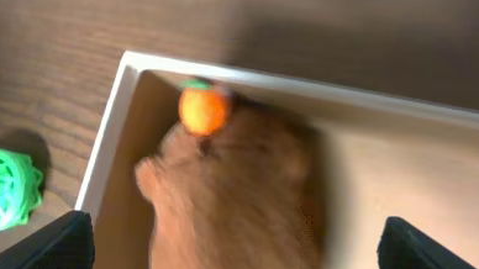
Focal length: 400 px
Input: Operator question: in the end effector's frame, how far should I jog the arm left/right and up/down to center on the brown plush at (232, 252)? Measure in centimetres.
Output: right by 0.1 centimetres; down by 3.8 centimetres
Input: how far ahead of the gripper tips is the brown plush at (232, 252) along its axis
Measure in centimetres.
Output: 3.6 centimetres
